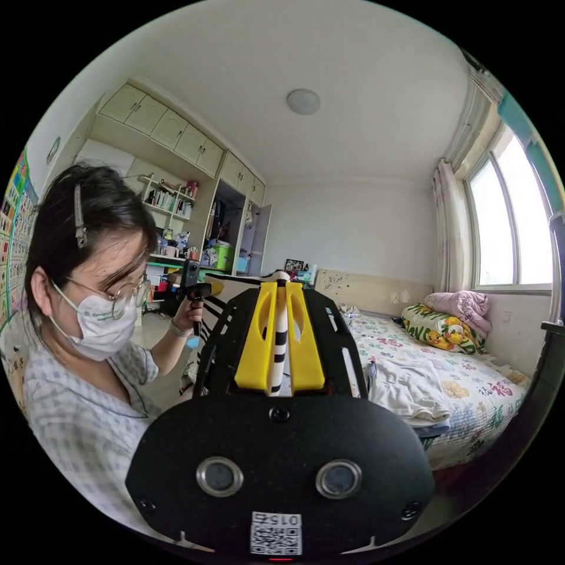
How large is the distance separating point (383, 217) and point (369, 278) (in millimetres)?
1230

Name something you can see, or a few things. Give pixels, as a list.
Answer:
- bed [465, 382]

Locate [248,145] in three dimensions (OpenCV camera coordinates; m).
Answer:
(-0.636, -2.745, 2.520)

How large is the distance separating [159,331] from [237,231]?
7.931 ft

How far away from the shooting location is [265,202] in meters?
3.837

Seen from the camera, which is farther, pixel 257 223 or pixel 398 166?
pixel 257 223

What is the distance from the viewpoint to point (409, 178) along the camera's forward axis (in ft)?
7.567

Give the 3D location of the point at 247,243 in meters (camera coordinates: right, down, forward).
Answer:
(-0.808, -1.033, 3.926)

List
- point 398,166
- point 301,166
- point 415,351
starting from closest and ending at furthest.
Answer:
point 415,351, point 398,166, point 301,166

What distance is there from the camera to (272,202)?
147.91 inches

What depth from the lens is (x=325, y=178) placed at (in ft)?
10.576

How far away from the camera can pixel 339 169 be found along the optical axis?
9.323ft

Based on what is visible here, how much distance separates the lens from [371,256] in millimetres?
2860

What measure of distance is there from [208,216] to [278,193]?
1.897 meters

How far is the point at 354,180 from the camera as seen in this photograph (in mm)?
2944

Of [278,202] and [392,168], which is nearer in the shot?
[392,168]

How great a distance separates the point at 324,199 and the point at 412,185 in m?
1.940

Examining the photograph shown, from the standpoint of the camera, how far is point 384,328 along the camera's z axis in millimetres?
1858
